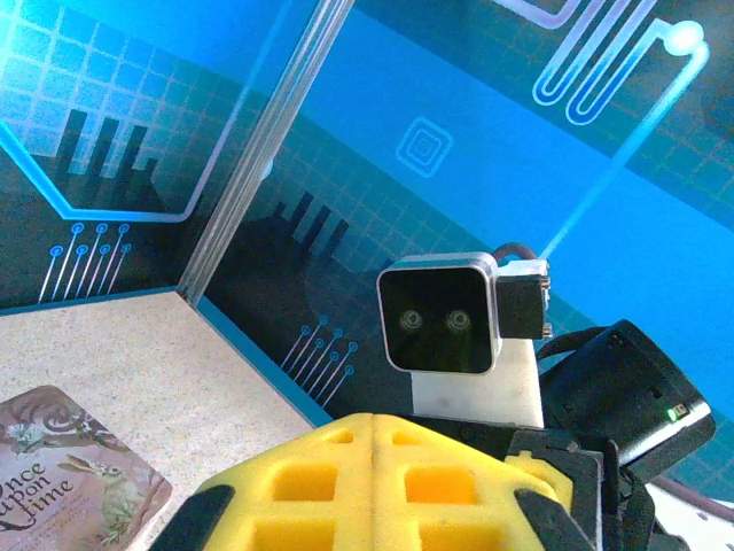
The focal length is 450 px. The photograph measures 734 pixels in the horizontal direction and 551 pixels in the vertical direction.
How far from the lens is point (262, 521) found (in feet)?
0.19

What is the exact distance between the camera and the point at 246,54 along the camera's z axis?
0.68 m

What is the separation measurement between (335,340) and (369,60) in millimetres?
479

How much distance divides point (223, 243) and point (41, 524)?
1.932 feet

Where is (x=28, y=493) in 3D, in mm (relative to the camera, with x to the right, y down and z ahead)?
(-279, 180, 365)

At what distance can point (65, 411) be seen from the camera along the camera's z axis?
440 mm

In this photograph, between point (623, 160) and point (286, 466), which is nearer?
point (286, 466)

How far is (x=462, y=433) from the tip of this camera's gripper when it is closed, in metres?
0.08

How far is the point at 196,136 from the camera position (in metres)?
0.71

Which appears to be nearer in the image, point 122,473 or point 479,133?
point 122,473

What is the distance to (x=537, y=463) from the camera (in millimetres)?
131

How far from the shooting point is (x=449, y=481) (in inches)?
2.77

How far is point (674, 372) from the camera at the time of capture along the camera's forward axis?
198mm

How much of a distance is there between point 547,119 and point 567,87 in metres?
0.05

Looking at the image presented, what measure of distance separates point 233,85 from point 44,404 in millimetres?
516

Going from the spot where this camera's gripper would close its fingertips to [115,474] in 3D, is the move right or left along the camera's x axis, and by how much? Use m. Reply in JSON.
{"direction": "left", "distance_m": 0.238}

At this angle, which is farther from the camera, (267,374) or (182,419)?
(267,374)

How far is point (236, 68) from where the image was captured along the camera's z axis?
0.69 m

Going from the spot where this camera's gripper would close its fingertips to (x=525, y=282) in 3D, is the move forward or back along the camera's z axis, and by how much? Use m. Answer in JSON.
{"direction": "forward", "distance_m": 0.058}

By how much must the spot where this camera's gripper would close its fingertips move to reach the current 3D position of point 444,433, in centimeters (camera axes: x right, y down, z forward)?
(2.7, 2.4, 7.0)

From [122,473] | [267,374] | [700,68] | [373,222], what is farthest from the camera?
[267,374]

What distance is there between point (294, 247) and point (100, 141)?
1.140 ft

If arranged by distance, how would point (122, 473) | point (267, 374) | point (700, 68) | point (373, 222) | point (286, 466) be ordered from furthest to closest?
point (267, 374) > point (373, 222) > point (700, 68) > point (122, 473) > point (286, 466)

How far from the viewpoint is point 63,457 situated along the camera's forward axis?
0.40m

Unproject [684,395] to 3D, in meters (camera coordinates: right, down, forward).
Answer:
(0.141, 0.054, 0.197)

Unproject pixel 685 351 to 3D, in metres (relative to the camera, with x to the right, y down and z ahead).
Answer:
(0.426, 0.103, 0.591)

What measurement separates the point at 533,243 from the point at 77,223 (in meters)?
0.66
